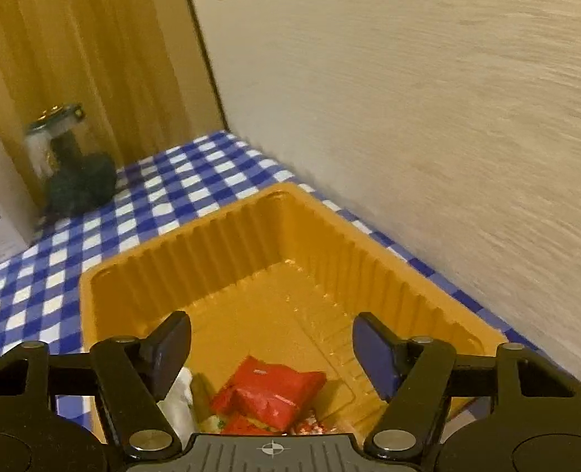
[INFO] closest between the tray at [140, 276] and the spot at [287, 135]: The tray at [140, 276]
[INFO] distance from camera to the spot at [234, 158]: 63 centimeters
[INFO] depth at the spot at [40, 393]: 6 centimeters
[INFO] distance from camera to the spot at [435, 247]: 33 centimeters
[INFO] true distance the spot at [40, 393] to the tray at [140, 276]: 30 centimeters
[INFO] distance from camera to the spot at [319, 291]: 35 centimeters
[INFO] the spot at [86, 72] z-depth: 60 centimeters
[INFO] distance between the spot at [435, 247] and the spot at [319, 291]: 10 centimeters
